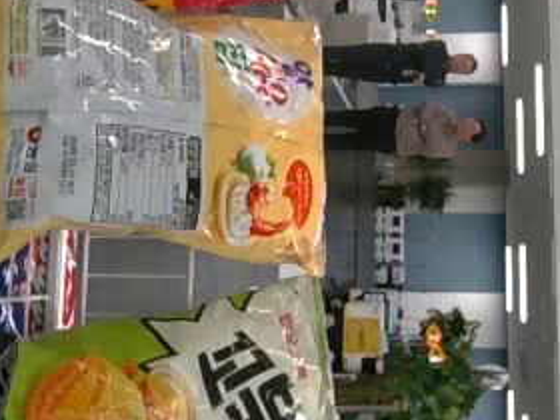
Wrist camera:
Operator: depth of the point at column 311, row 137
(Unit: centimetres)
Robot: I'd estimate 52.9 cm.
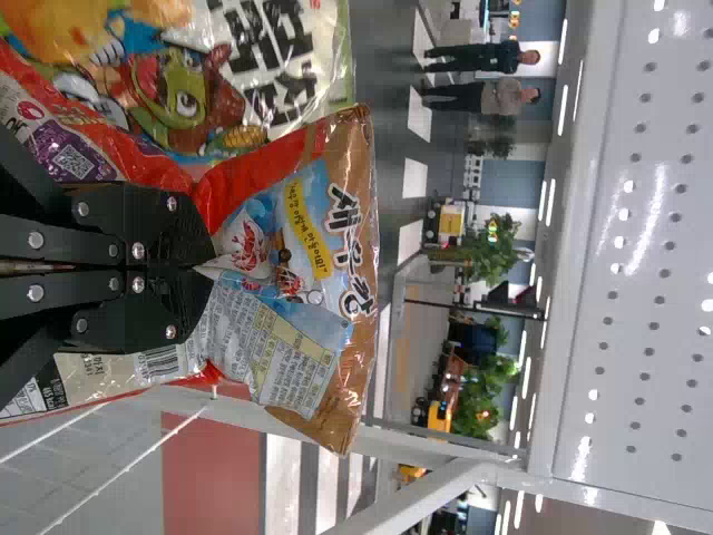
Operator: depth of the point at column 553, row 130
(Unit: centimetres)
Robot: I'd estimate 708.5 cm.
